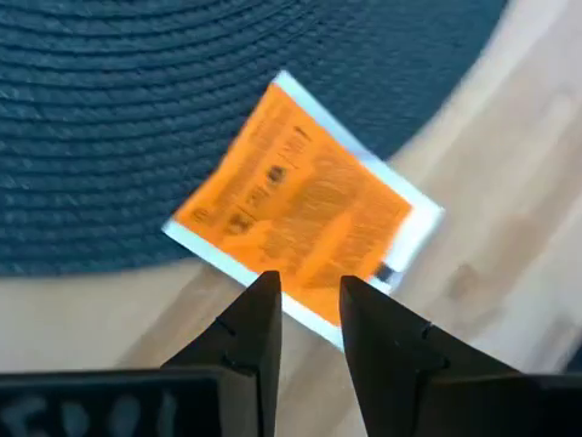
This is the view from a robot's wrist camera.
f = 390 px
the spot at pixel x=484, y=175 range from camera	177 mm
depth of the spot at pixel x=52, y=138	109 mm
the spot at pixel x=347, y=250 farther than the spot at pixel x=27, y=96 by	46 mm
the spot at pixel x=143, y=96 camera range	117 mm
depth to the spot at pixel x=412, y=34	152 mm
